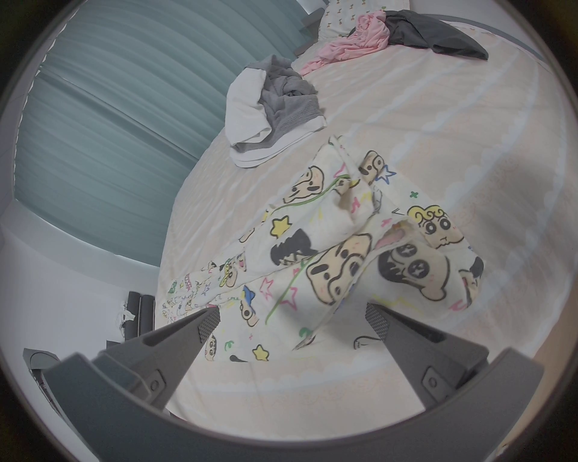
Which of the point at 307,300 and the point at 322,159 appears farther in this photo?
the point at 322,159

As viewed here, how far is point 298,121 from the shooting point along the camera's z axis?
0.246 m

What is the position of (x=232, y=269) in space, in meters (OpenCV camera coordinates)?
(-0.076, 0.051, 0.201)

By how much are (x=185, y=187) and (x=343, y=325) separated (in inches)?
48.48

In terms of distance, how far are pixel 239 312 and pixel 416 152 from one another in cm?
27.8

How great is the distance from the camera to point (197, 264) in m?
0.348

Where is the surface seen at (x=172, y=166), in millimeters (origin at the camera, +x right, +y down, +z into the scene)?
(-1072, -602, 1170)

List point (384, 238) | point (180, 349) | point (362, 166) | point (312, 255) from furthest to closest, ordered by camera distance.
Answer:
point (362, 166)
point (312, 255)
point (384, 238)
point (180, 349)

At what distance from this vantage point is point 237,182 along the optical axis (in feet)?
1.203

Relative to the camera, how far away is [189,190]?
802 mm

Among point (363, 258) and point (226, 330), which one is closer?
point (363, 258)

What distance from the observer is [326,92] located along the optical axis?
11.12 inches

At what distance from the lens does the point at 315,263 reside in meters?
0.110

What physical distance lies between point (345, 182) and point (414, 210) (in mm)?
70

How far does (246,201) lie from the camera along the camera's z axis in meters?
0.299

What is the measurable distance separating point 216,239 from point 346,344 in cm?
30.8

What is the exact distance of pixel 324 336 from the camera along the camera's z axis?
12.4 centimetres

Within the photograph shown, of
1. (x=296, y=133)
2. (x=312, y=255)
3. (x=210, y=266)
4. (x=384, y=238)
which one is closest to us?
(x=384, y=238)

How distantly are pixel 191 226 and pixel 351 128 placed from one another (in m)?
0.551

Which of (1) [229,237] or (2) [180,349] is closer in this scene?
(2) [180,349]

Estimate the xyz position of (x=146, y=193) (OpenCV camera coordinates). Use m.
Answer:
(-1.431, -0.380, 1.203)

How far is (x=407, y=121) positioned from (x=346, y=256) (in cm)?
19.5

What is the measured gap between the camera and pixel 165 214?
56.68 inches
